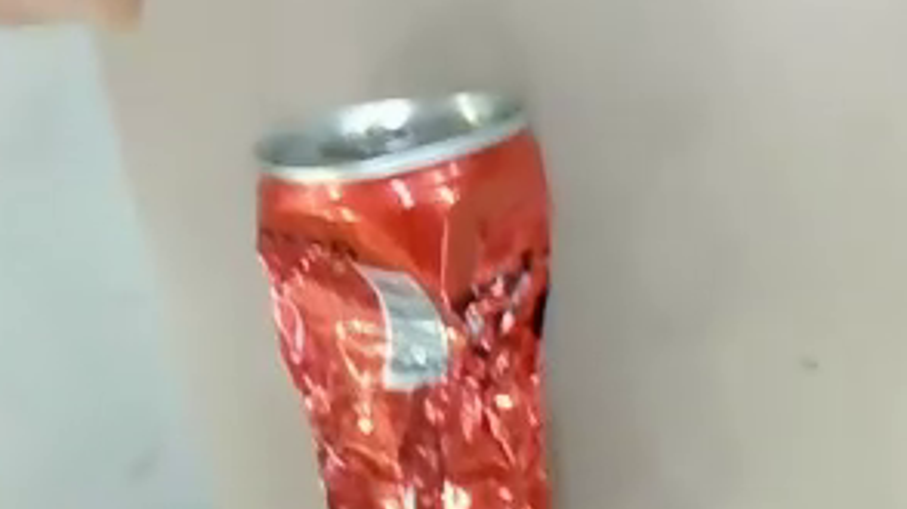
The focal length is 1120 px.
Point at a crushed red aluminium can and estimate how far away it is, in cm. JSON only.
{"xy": [402, 205], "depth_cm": 18.4}
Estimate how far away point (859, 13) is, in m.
0.195
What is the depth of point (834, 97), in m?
0.203
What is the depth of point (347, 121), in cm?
22.2
